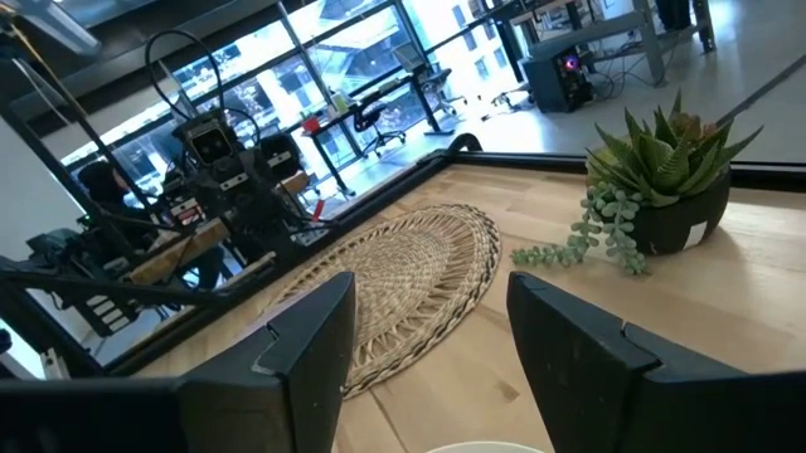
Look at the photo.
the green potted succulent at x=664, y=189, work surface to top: 109 mm
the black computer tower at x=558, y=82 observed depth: 3150 mm
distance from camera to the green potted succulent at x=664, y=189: 289 mm
